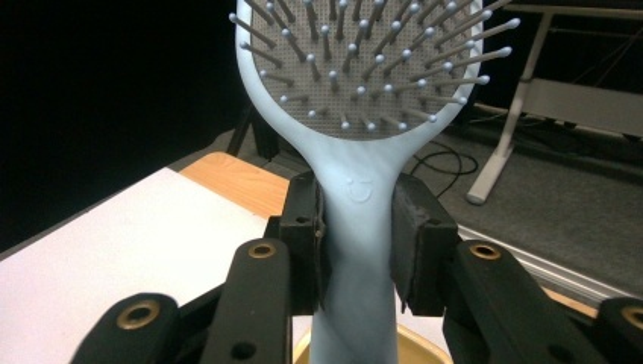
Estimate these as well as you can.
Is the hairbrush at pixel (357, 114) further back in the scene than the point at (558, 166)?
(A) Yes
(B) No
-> (B)
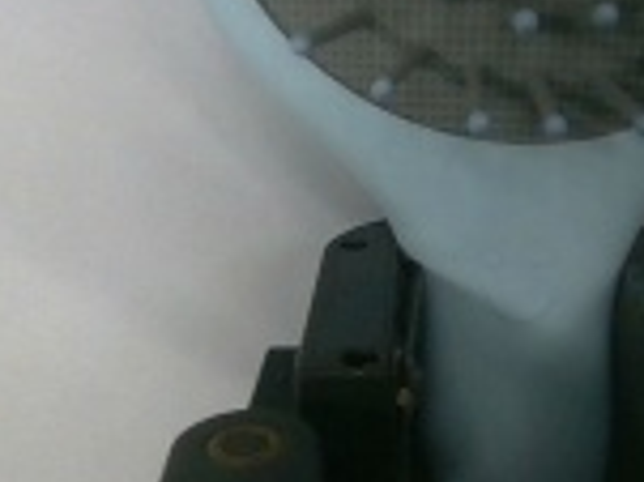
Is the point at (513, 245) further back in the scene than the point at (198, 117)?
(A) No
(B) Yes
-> (A)
